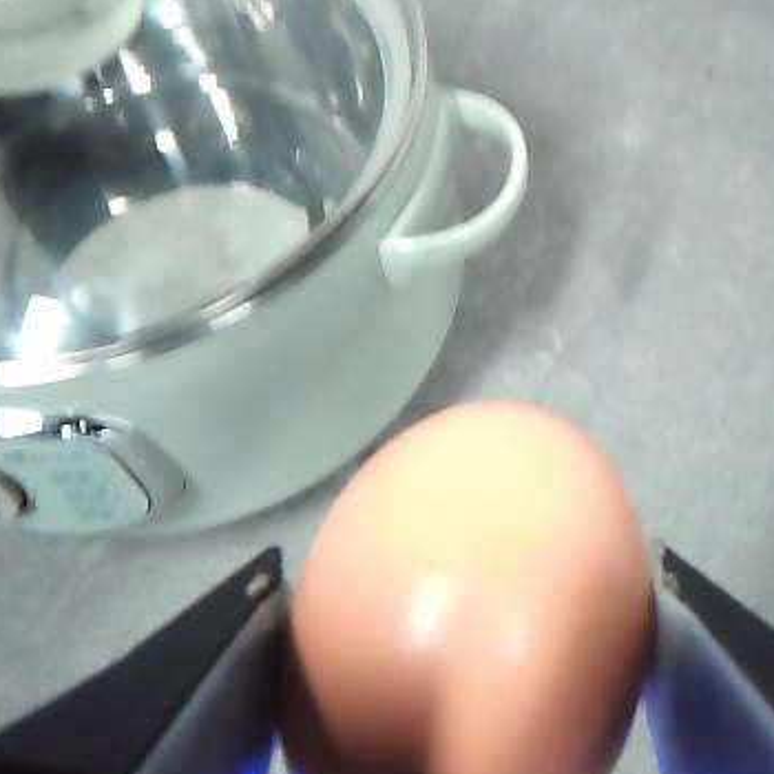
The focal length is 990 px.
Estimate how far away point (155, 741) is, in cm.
8.3
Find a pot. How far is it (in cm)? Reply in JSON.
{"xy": [109, 233], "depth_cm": 46.7}
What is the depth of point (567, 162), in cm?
49.5
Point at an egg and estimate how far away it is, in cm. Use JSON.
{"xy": [474, 604], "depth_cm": 9.9}
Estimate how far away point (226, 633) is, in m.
0.102
